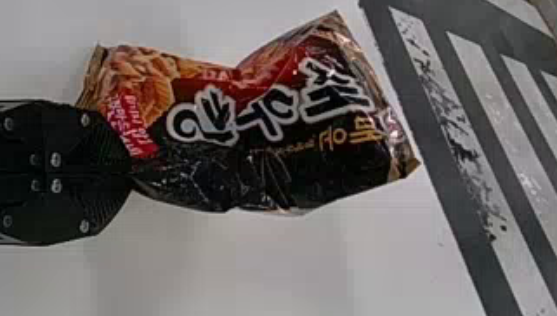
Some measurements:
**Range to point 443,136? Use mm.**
about 2297 millimetres

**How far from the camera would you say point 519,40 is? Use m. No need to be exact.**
about 4.37 metres

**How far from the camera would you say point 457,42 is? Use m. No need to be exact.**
about 3.16 metres

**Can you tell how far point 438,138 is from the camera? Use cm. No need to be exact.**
about 225 centimetres

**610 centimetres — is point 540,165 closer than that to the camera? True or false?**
true

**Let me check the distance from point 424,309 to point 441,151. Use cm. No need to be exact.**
about 198 centimetres

